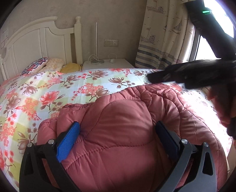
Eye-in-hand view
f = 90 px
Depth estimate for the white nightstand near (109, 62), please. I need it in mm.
938mm.
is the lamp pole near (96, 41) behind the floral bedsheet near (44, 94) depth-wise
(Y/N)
Y.
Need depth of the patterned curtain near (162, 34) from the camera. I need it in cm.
60.7cm.
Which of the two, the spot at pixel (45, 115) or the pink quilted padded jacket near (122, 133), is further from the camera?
The spot at pixel (45, 115).
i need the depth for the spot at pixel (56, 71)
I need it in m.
0.373m.
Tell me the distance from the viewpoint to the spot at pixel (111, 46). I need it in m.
0.975m.
